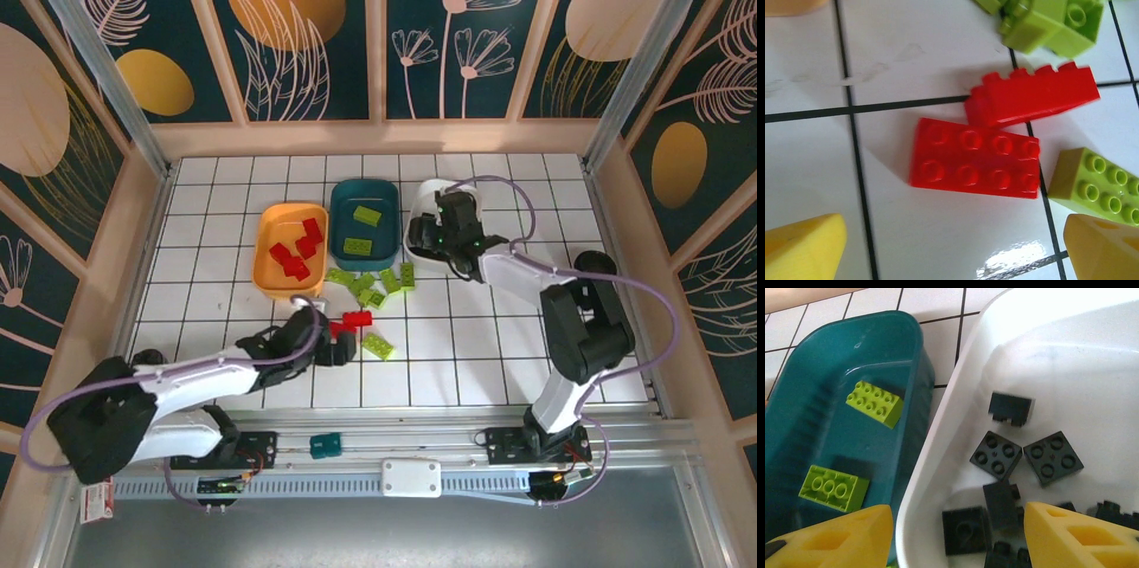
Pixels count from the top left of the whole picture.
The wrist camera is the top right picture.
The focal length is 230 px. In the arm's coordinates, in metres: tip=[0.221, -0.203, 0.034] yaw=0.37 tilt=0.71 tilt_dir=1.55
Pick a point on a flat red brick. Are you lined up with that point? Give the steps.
Flat red brick: at (976, 158)
Spot straight below the gripper: (937, 217)
Gap right in the picture ~ 0.012 m
Gap up in the picture ~ 0.028 m
Picture right, in the arm's axes = (cos(yaw), sin(yaw)) = (cos(0.37), sin(0.37)) = (0.932, 0.362)
Picture up, in the arm's axes = (-sin(yaw), cos(yaw)) = (-0.362, 0.932)
Move = gap right * picture right + gap up * picture up = 0.012 * (0.932, 0.362) + 0.028 * (-0.362, 0.932) = (0.001, 0.030) m
Target = tip + move = (0.221, -0.203) + (0.001, 0.030) = (0.222, -0.173) m
Distance to move = sqrt(0.001**2 + 0.030**2) = 0.030 m
Lined up (within 0.02 m)? 0.030 >= 0.02, so no
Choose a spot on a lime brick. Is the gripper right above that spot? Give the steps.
Lime brick: at (1098, 183)
Spot straight below the gripper: (937, 217)
Gap right in the picture ~ 0.086 m
Gap up in the picture ~ 0.016 m
Picture right, in the arm's axes = (cos(yaw), sin(yaw)) = (cos(0.37), sin(0.37)) = (0.932, 0.362)
Picture up, in the arm's axes = (-sin(yaw), cos(yaw)) = (-0.362, 0.932)
Move = gap right * picture right + gap up * picture up = 0.086 * (0.932, 0.362) + 0.016 * (-0.362, 0.932) = (0.074, 0.046) m
Target = tip + move = (0.221, -0.203) + (0.074, 0.046) = (0.295, -0.157) m
Distance to move = sqrt(0.074**2 + 0.046**2) = 0.087 m
Lined up (within 0.02 m)? 0.087 >= 0.02, so no
